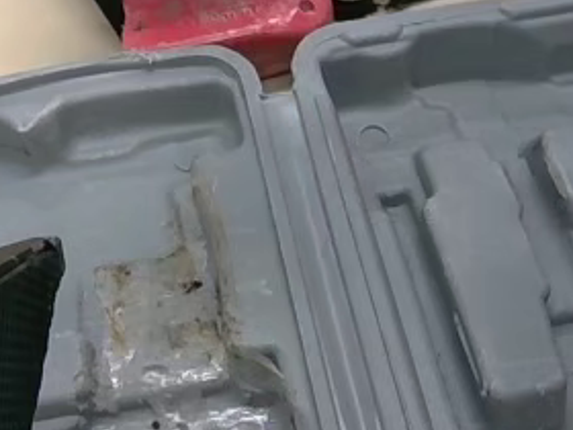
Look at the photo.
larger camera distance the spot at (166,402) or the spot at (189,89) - The spot at (189,89)
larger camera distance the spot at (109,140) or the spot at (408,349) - The spot at (109,140)
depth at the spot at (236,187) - 17.9 cm
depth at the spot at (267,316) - 16.1 cm
